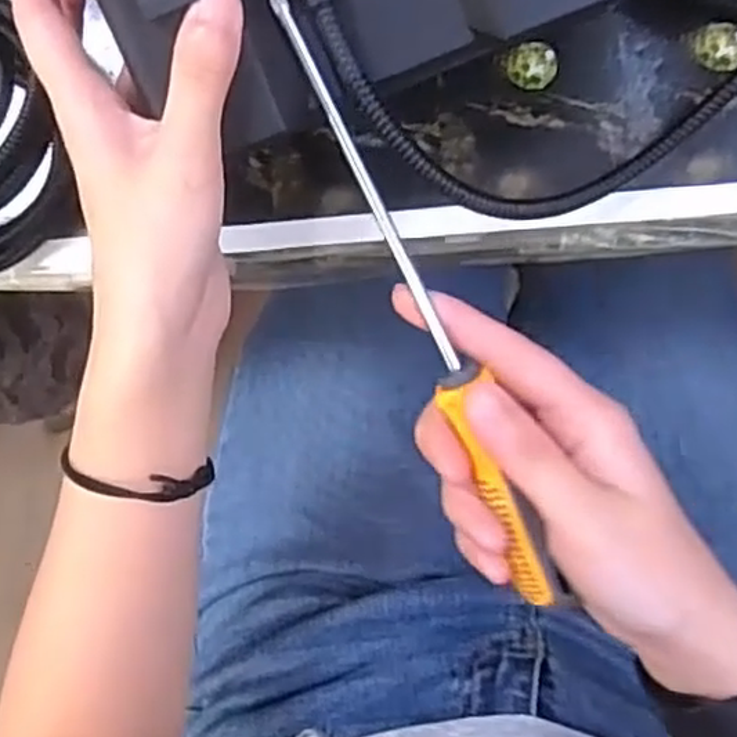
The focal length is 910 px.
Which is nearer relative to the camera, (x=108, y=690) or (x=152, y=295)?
(x=152, y=295)

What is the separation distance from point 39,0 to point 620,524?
0.259 meters

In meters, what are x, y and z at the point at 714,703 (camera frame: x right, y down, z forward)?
(0.117, 0.114, 0.336)

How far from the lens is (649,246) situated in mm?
384

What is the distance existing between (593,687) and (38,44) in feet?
1.246

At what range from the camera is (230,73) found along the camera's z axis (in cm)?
28.6

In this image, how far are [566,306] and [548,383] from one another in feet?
0.880

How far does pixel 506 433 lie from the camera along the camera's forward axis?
313 mm

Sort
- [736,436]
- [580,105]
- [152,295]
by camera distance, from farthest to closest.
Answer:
[736,436] > [580,105] > [152,295]

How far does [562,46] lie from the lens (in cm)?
37.4

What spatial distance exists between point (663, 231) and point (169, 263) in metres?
0.206

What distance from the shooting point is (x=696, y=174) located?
37.2cm

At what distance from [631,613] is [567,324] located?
11.30 inches

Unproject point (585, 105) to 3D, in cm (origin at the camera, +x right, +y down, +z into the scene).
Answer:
(8.7, -10.8, 37.5)

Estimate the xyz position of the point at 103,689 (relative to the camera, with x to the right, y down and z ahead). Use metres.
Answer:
(-0.105, 0.125, 0.353)

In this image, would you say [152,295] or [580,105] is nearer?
[152,295]

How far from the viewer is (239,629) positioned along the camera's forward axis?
49.5cm

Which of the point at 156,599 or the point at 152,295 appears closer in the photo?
the point at 152,295

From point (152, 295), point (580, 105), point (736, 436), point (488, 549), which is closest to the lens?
point (152, 295)

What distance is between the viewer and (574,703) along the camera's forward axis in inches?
17.75

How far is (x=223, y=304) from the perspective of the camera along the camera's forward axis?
0.329 meters

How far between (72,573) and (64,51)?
0.194 meters

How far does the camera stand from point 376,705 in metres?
0.453
